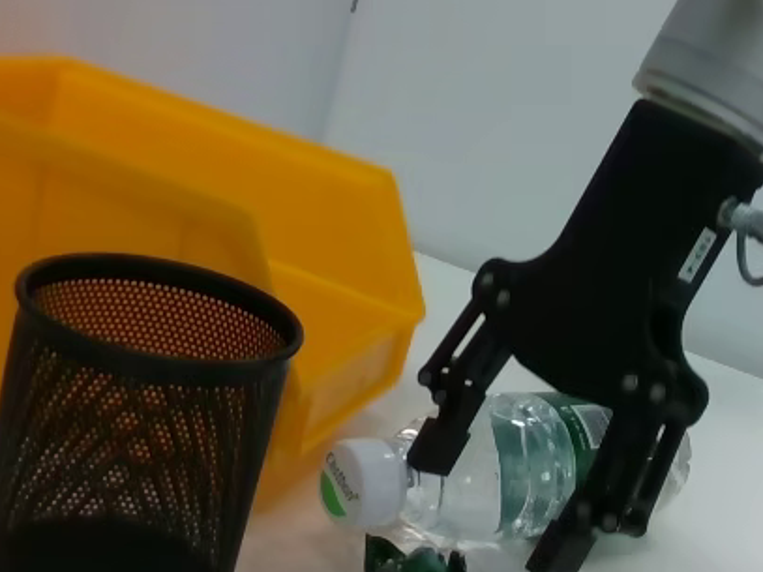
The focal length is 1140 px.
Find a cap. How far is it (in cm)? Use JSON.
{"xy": [364, 479], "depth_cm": 41.6}
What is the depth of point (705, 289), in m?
0.854
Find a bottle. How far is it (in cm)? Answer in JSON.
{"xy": [535, 441], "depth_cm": 46.1}
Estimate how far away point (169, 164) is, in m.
0.553
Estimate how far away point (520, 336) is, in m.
0.374
